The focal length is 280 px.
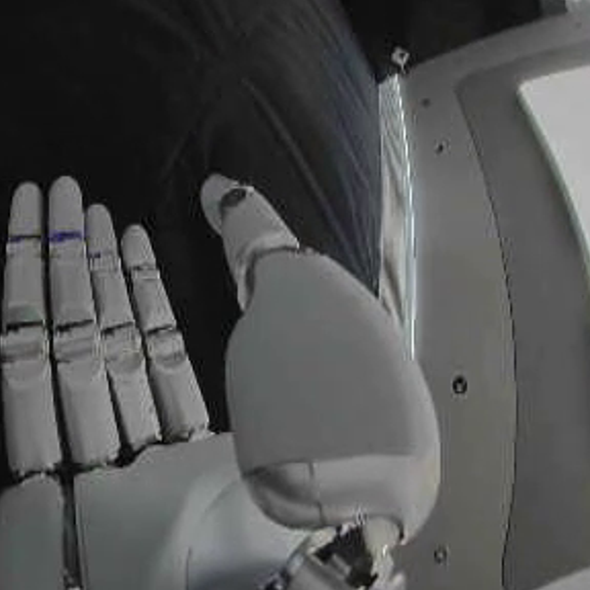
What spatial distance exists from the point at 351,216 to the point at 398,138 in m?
1.049

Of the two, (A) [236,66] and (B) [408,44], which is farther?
(B) [408,44]

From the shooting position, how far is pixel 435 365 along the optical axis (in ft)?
4.776

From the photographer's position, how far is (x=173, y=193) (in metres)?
0.554

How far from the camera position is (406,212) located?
1.809m

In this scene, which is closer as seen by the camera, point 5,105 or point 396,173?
point 5,105

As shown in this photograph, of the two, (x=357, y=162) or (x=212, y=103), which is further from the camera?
(x=357, y=162)

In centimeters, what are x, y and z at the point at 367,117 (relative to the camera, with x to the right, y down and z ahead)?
(56.7, -98.6, 184.8)

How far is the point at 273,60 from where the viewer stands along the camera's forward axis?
92.1cm

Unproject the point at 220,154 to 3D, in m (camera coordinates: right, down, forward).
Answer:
(-0.187, -0.299, 0.680)

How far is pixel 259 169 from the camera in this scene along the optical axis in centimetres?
81.2

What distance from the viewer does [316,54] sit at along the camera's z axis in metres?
1.252

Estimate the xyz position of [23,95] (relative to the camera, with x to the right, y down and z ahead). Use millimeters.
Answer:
(-451, -289, 271)

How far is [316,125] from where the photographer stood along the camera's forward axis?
1.155 m

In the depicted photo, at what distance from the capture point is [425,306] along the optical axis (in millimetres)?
1591

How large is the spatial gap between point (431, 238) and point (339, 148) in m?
0.791

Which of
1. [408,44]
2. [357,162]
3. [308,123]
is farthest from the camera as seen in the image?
[408,44]

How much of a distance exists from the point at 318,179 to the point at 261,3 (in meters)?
0.639

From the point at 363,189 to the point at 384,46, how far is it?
1547mm

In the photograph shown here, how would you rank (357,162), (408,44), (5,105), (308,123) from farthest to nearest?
(408,44)
(357,162)
(308,123)
(5,105)

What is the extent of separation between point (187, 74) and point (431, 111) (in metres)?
2.107

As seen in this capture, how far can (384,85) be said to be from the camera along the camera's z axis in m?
2.336

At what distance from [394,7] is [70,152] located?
269.9cm
